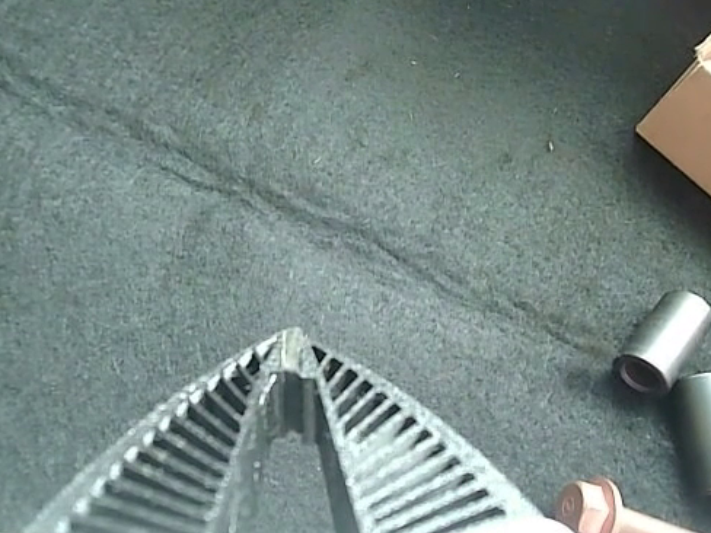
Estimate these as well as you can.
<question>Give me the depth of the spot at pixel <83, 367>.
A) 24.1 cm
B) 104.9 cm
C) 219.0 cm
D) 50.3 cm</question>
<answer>A</answer>
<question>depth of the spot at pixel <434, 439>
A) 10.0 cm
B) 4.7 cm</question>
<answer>A</answer>
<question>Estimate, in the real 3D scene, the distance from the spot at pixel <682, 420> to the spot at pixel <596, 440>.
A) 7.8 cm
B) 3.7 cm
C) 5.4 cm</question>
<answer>B</answer>
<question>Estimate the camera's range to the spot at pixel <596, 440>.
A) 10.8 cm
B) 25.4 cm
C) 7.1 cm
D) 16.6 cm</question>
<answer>B</answer>
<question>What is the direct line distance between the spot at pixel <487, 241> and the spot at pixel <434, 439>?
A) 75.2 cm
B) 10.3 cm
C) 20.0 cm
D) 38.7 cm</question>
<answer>C</answer>
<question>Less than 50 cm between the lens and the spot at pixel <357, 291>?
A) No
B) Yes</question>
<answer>B</answer>
